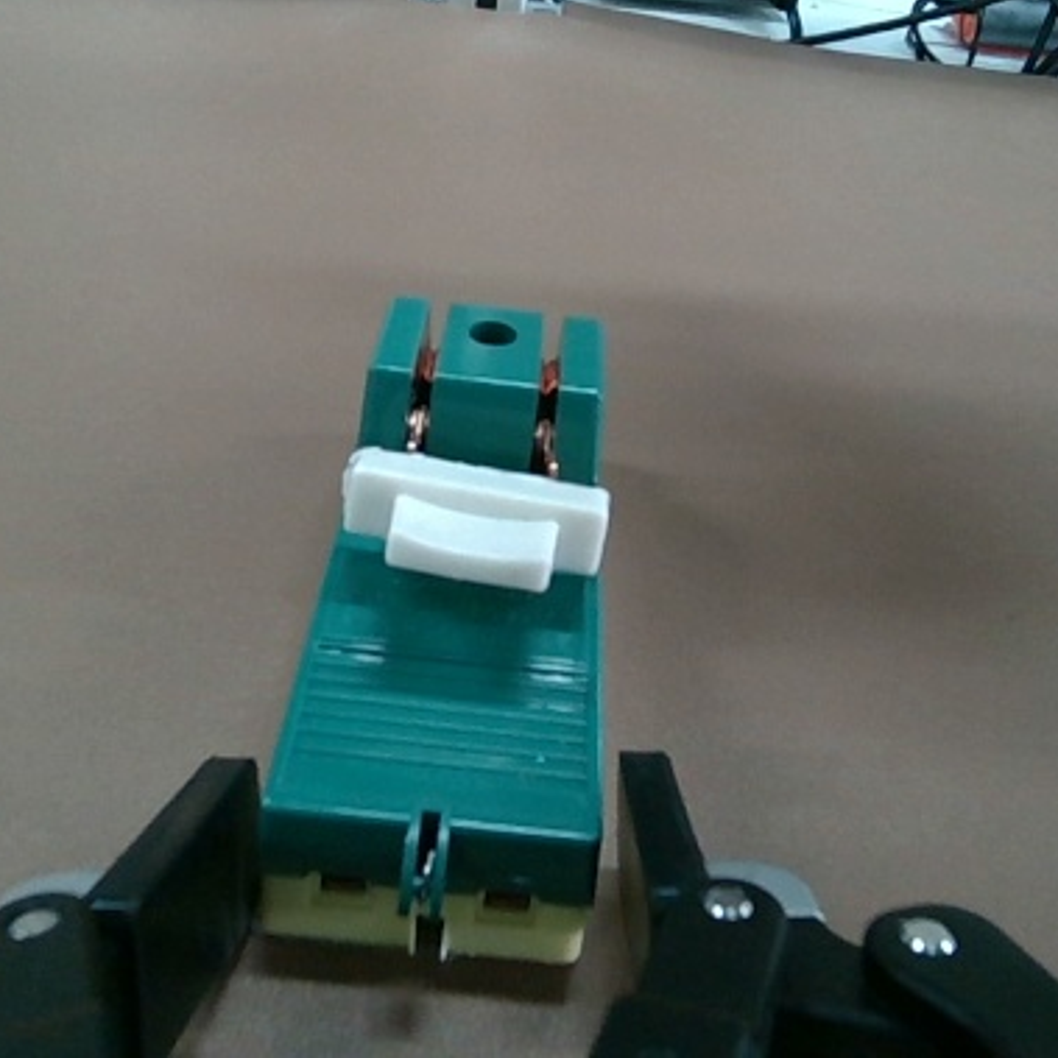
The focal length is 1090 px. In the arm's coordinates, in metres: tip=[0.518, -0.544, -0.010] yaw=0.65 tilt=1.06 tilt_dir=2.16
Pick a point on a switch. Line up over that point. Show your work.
Switch: at (456, 685)
Spot straight below the gripper: (437, 809)
Error right in the image ~ 0.001 m
Error up in the image ~ -0.001 m
Image right, in the arm's axes = (cos(yaw), sin(yaw)) = (cos(0.65), sin(0.65)) = (0.796, 0.605)
Image up, in the arm's axes = (-sin(yaw), cos(yaw)) = (-0.605, 0.796)
Move = error right * image right + error up * image up = 0.001 * (0.796, 0.605) + (-0.001) * (-0.605, 0.796) = (0.001, 0.000) m
New position = tip + move = (0.518, -0.544) + (0.001, 0.000) = (0.519, -0.544) m
Length of the move = sqrt(0.001**2 + 0.000**2) = 0.001 m
Lined up before the move (within 0.02 m)? 0.001 < 0.02, so yes
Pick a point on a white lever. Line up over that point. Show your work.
White lever: at (473, 526)
Spot straight below the gripper: (437, 809)
Error right in the image ~ 0.001 m
Error up in the image ~ 0.011 m
Image right, in the arm's axes = (cos(yaw), sin(yaw)) = (cos(0.65), sin(0.65)) = (0.796, 0.605)
Image up, in the arm's axes = (-sin(yaw), cos(yaw)) = (-0.605, 0.796)
Move = error right * image right + error up * image up = 0.001 * (0.796, 0.605) + 0.011 * (-0.605, 0.796) = (-0.006, 0.009) m
New position = tip + move = (0.518, -0.544) + (-0.006, 0.009) = (0.512, -0.535) m
Length of the move = sqrt((-0.006)**2 + 0.009**2) = 0.011 m
Lined up before the move (within 0.02 m)? 0.011 < 0.02, so yes
